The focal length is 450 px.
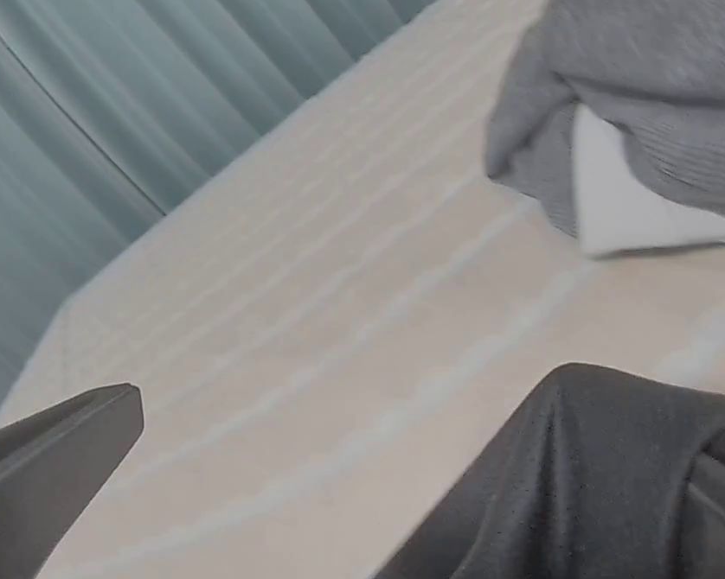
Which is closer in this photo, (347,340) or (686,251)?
(686,251)

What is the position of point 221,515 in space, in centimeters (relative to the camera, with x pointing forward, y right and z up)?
(27.0, -8.5, -14.5)

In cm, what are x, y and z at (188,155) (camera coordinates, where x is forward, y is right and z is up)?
(128.0, -54.3, 39.6)

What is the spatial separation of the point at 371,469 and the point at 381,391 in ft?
0.153

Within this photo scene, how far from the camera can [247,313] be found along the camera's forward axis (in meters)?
0.432

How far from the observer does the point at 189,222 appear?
863 millimetres

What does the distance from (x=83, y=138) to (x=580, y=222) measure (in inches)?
56.75

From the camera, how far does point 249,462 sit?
28.9 cm

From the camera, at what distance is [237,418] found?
330 mm

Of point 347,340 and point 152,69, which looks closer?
point 347,340

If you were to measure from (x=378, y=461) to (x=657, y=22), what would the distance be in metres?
0.255

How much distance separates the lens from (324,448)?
26.2cm

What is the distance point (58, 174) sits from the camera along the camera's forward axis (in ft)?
4.047

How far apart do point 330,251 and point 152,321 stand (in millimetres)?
320

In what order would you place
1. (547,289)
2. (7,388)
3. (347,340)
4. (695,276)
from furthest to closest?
(7,388)
(347,340)
(547,289)
(695,276)

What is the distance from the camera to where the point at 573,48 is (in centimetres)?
20.2

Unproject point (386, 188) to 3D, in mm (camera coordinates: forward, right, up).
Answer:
(427, 24, 96)

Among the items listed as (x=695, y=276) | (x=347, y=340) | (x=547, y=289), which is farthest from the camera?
(x=347, y=340)

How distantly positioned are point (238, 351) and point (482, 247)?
230 millimetres

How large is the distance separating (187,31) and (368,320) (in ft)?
3.847

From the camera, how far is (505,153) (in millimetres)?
294

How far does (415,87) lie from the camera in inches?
22.21

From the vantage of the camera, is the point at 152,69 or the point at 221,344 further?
the point at 152,69
